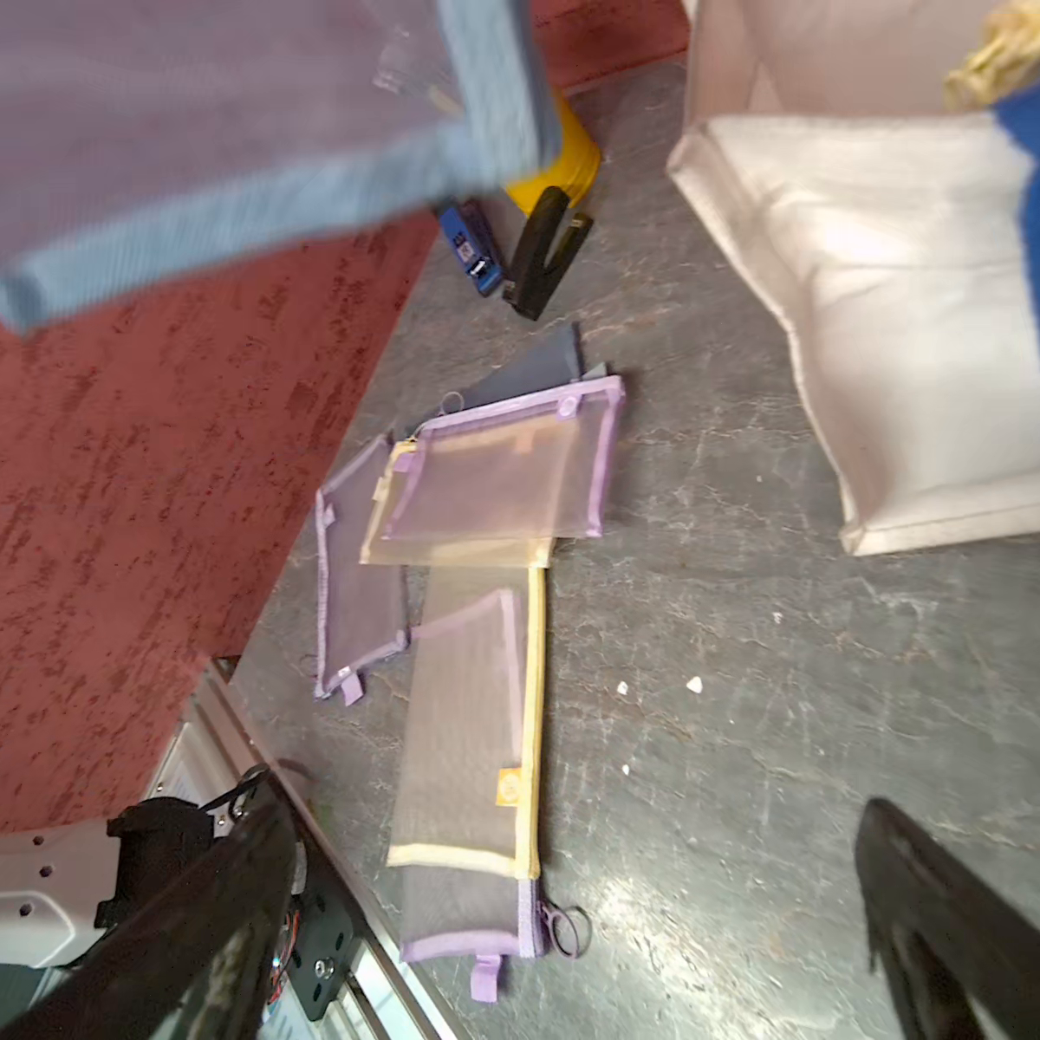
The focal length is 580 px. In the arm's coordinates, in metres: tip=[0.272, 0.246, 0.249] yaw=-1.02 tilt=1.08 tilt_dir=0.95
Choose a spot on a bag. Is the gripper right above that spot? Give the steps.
Bag: pixel (861, 200)
Going straight down, the gripper lands at: (880, 844)
Gap right in the picture ≈ 0.067 m (measured parallel to the ground, though from here the point appears left of the landing spot)
Gap up in the picture ≈ 0.129 m
Picture right, in the arm's axes = (cos(yaw), sin(yaw)) = (cos(-1.02), sin(-1.02)) = (0.523, -0.852)
Picture up, in the arm's axes = (-sin(yaw), cos(yaw)) = (0.852, 0.523)
Move = gap right × picture right + gap up × picture up = 0.067 × (0.523, -0.852) + 0.129 × (0.852, 0.523) = (0.145, 0.010) m
New position = tip + move = (0.272, 0.246) + (0.145, 0.010) = (0.417, 0.256) m
Distance to move = √(0.145² + 0.010²) = 0.145 m
Lined up (within 0.02 m)? 0.145 ≥ 0.02, so no
